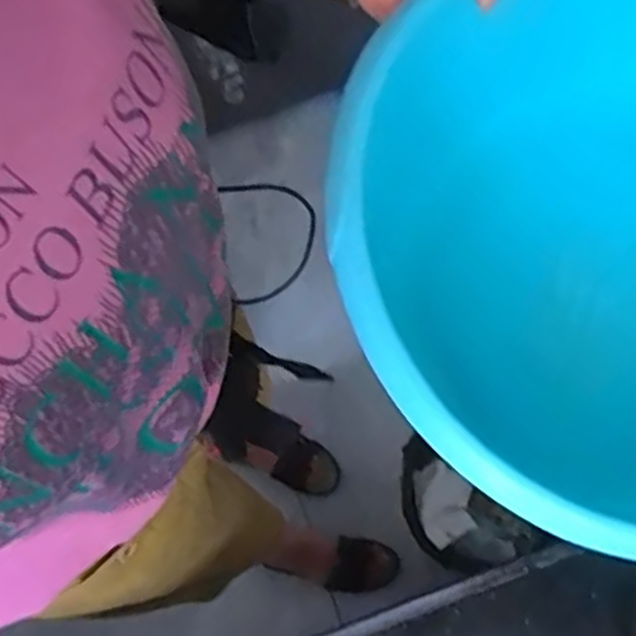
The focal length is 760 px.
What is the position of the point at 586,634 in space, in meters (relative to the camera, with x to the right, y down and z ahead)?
(0.201, 0.238, 0.524)

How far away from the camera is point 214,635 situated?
47.57 inches

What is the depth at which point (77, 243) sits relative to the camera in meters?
0.287

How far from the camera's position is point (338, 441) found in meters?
1.422

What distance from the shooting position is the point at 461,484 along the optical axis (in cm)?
110.9

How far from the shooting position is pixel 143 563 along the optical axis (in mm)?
628

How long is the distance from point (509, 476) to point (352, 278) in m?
0.107

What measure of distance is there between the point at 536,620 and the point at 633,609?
7.4 cm

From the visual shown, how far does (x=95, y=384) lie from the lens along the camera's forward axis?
12.07 inches

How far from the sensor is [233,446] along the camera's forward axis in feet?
1.858

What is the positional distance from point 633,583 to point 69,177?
0.471m

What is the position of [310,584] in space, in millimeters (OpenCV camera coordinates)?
(-12, 464, 1299)

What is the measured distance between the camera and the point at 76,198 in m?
0.284

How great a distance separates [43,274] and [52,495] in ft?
0.273

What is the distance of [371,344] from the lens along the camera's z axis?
12.79 inches

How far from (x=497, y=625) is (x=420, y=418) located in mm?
305

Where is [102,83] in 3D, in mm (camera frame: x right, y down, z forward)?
(-69, -77, 288)
